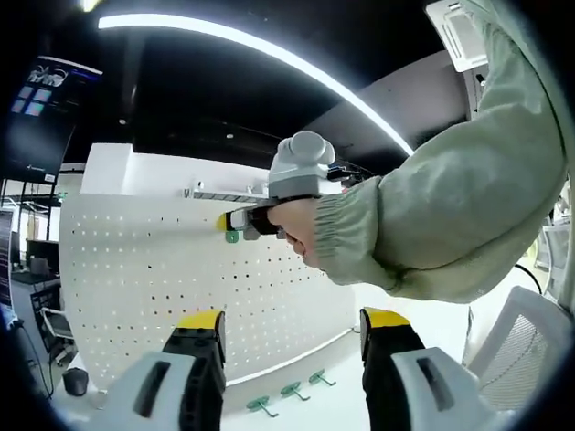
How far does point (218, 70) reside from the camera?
160.3 cm

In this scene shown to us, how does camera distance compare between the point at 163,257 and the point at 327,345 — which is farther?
the point at 327,345

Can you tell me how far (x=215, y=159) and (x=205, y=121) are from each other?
0.741 metres

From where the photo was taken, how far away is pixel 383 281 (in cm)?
12.4

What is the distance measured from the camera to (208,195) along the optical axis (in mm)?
2406

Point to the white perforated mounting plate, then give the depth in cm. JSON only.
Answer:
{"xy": [132, 272], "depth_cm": 22.2}

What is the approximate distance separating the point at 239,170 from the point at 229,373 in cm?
313.9

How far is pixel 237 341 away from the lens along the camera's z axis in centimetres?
30.1

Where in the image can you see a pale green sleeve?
(451, 218)

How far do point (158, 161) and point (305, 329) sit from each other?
117.36 inches

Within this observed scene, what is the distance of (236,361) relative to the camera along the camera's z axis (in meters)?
0.287

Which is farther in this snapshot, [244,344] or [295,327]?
[295,327]

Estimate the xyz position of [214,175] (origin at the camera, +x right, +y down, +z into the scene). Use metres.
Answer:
(-1.149, -0.629, 2.854)

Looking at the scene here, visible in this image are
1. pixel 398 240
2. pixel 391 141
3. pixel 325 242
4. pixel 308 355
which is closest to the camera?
pixel 398 240

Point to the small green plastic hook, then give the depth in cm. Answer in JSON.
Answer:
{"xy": [231, 236], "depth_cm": 34.0}

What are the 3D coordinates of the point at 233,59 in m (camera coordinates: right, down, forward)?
(-0.579, -1.662, 1.503)

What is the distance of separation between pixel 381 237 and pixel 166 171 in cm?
301.9

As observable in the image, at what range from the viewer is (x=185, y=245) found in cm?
28.9

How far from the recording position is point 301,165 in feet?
0.662

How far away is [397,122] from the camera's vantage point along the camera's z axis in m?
2.702
